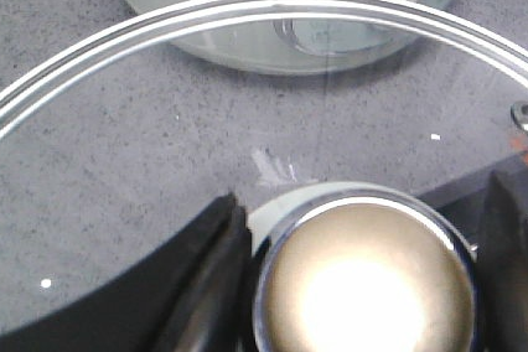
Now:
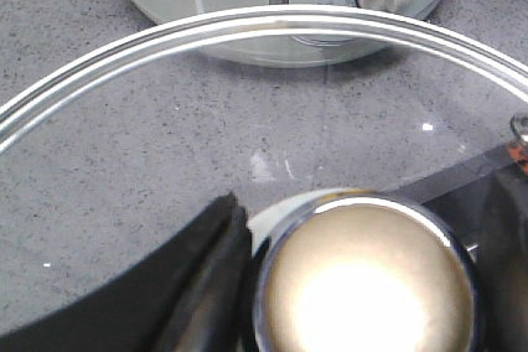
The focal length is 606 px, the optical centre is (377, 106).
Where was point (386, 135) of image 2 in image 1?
[393, 147]
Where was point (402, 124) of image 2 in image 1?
[409, 134]
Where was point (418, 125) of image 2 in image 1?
[425, 135]
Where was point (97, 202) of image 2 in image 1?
[96, 219]
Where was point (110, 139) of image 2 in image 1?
[110, 152]
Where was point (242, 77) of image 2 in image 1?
[245, 85]
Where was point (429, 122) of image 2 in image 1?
[436, 131]
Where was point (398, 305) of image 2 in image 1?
moved
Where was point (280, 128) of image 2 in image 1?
[284, 139]
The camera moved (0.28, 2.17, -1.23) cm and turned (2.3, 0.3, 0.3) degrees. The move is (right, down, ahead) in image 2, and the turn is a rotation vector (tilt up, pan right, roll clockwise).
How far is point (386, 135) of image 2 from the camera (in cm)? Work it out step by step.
In image 1: (393, 147)
Lens distortion: small
Corrected for the turn = (393, 147) rotated by (-2.3, -0.3, -0.3) degrees = (390, 171)
Parallax in y = 171 - 135 = 36 px
Pixels from centre = 171 - 106 = 65 px
Depth = (focal length · move down - pixels from centre · move ahead) / parallax = (606 · 2.17 - 65 · (-1.23)) / 36 = (1315.02 - (-79.95)) / 36 = 1394.97 / 36 = 38.7 cm
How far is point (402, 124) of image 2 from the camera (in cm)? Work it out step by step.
In image 1: (409, 134)
Lens distortion: small
Corrected for the turn = (409, 134) rotated by (-2.3, -0.3, -0.3) degrees = (406, 158)
Parallax in y = 158 - 124 = 34 px
Pixels from centre = 158 - 106 = 52 px
Depth = (focal length · move down - pixels from centre · move ahead) / parallax = (606 · 2.17 - 52 · (-1.23)) / 34 = (1315.02 - (-63.96)) / 34 = 1378.98 / 34 = 40.6 cm
